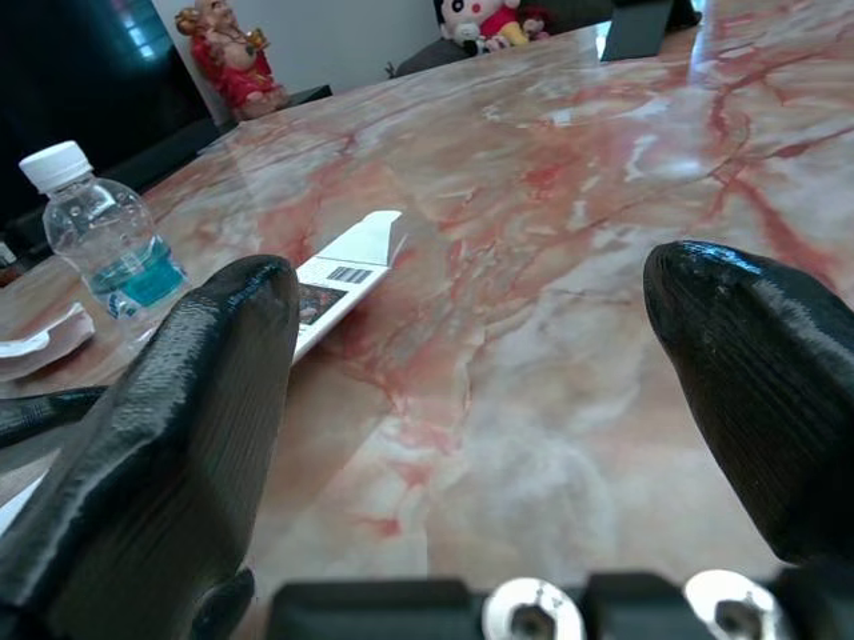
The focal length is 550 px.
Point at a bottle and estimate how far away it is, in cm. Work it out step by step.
Location: (108, 240)
Opposite edges: (69, 263), (143, 203)
Size in pixels = √((143 − 69)² + (263 − 203)²) = 95 px
Actual size ≈ 5.2 cm
Distance = focal length × actual size ÷ size in pixels = 550 × 5.2 ÷ 95 = 30.1 cm
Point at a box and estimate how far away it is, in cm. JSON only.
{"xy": [340, 274], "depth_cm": 28.7}
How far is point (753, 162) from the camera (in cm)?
32.6
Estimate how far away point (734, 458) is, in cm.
7.8
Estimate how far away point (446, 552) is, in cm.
18.0
